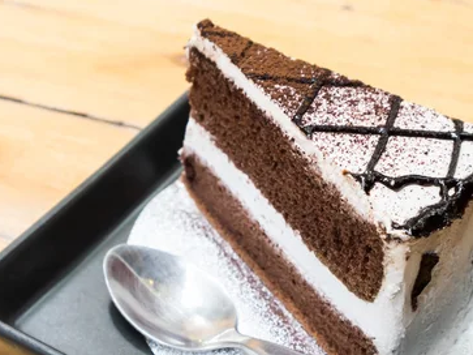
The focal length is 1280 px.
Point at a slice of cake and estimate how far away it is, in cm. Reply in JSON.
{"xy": [340, 199], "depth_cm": 34.6}
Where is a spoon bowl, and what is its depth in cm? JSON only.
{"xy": [168, 298], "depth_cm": 38.1}
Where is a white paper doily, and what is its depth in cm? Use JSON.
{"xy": [279, 325], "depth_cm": 38.5}
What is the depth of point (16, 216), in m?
0.42
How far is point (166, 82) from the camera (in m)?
0.48
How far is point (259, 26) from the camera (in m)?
0.51
